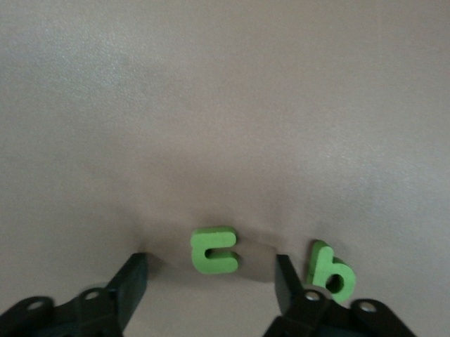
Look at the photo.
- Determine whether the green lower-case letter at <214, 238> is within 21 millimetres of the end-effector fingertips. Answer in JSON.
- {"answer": false}
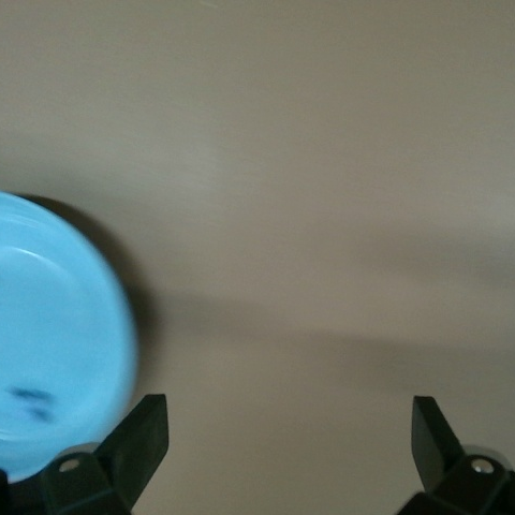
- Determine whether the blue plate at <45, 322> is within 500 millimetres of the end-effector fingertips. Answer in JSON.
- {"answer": true}
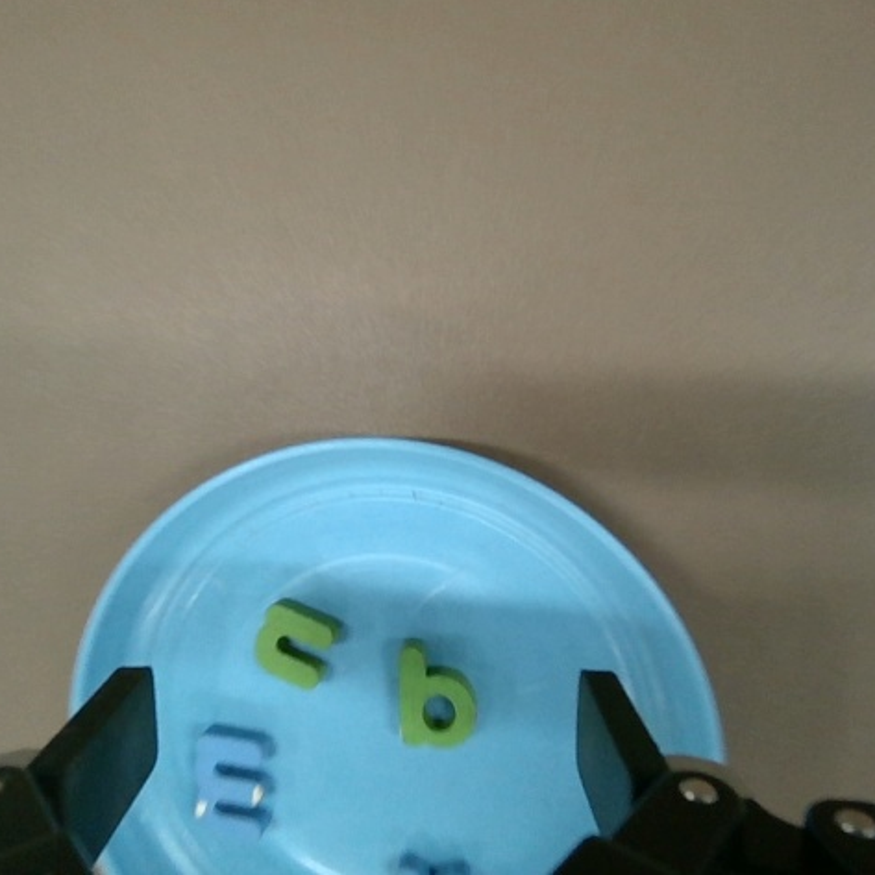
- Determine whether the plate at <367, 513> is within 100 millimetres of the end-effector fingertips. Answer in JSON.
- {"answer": true}
